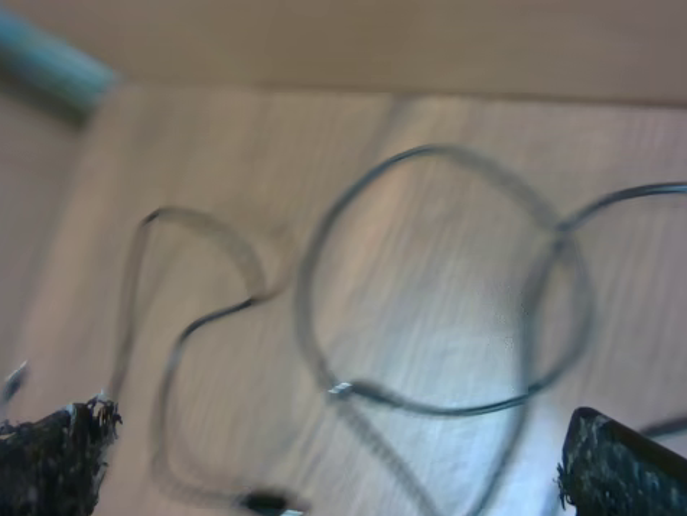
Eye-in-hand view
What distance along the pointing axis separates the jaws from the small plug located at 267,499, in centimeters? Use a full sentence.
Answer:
In the gripper's forward direction, the gap from the tips to the small plug located at 267,499 measures 15.6 centimeters.
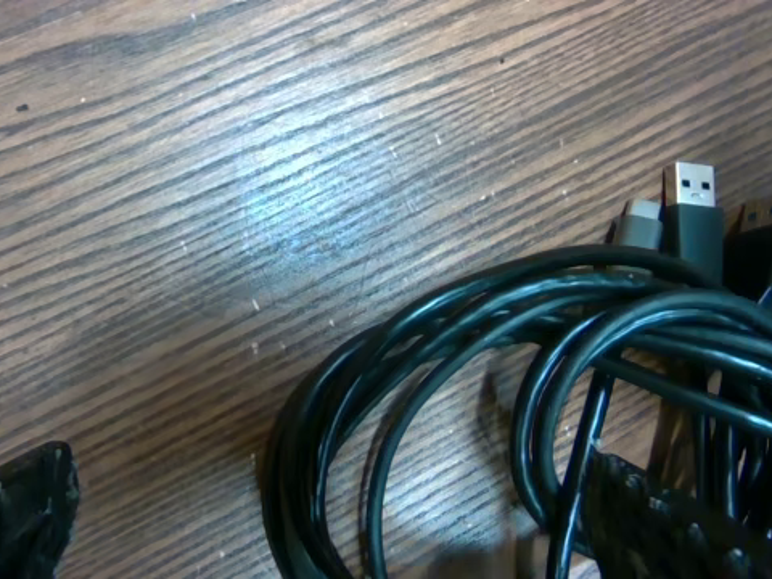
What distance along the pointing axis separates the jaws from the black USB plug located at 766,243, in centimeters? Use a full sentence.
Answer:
In the gripper's forward direction, the gap from the tips to the black USB plug located at 766,243 measures 5.7 centimeters.
